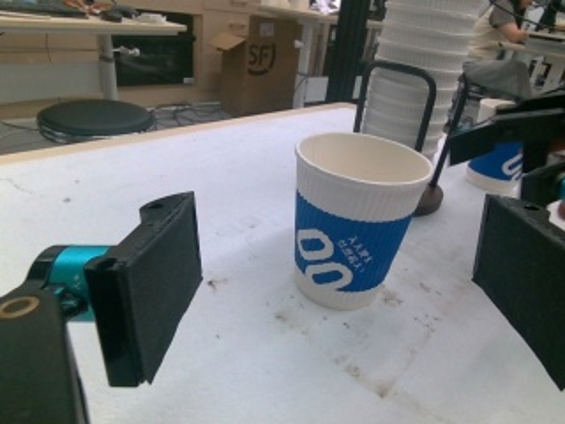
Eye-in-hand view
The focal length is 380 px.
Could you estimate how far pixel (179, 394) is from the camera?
About 7.0 inches from the camera.
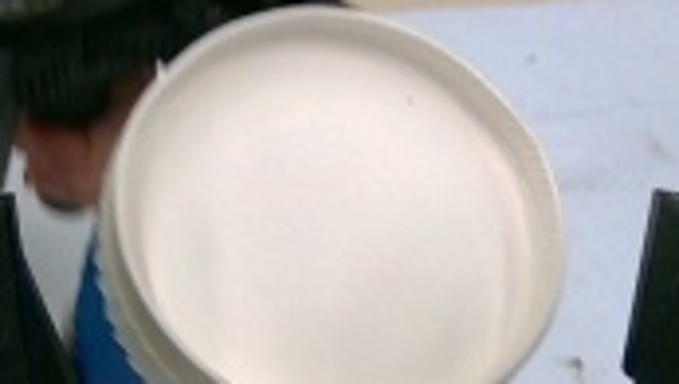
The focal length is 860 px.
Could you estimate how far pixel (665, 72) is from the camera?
About 21.6 inches from the camera.
